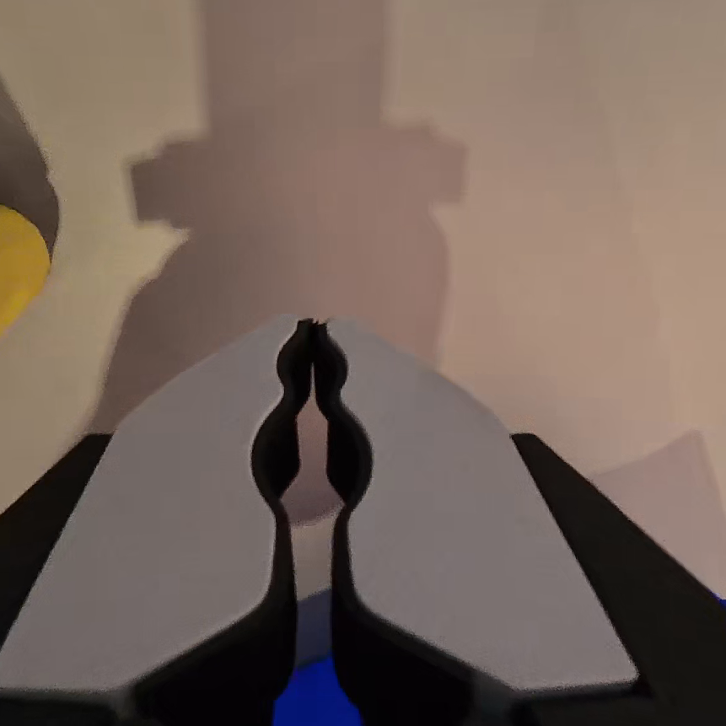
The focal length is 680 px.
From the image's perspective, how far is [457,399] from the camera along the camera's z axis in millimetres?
106

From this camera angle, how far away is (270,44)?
0.589 feet

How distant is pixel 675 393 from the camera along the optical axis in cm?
24.6

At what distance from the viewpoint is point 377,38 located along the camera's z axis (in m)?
0.18

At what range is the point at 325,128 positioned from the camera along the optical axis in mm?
190

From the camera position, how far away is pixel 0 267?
152mm

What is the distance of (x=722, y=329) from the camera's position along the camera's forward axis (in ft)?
0.79
